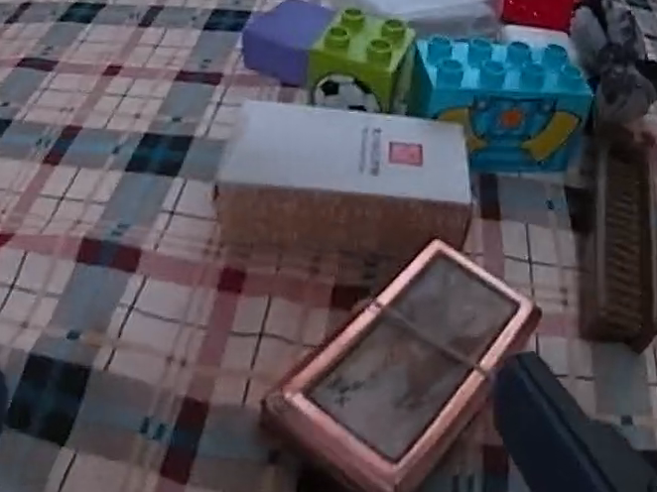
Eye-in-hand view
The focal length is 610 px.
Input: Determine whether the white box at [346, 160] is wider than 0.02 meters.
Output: Yes.
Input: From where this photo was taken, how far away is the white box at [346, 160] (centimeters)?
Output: 18.5 centimeters.
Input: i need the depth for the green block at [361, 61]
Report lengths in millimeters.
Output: 203 millimeters.
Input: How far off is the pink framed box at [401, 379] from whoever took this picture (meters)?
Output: 0.139 meters.
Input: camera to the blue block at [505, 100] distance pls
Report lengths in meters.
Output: 0.194 meters.
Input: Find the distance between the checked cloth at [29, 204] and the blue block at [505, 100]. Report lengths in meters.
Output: 0.173 meters.
